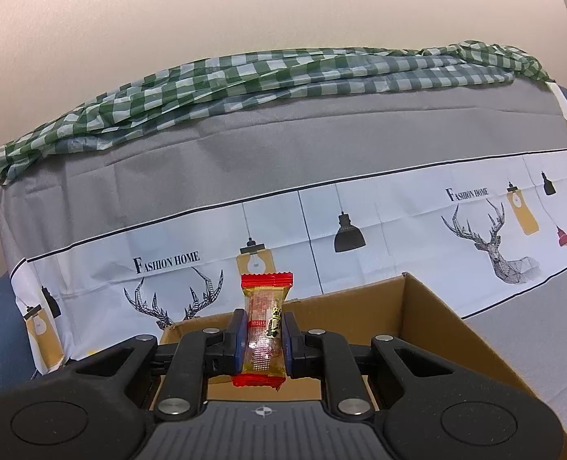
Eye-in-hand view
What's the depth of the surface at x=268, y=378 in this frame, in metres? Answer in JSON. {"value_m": 0.109}
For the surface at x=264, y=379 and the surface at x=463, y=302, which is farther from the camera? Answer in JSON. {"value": "surface at x=463, y=302"}
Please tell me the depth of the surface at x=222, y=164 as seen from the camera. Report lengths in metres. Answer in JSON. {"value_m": 0.510}
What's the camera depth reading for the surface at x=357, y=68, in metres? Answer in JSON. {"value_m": 0.536}
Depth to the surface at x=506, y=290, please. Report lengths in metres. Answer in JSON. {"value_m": 0.448}
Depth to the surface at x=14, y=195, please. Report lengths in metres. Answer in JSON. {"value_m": 0.418}
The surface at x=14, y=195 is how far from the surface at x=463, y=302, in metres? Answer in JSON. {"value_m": 0.853}
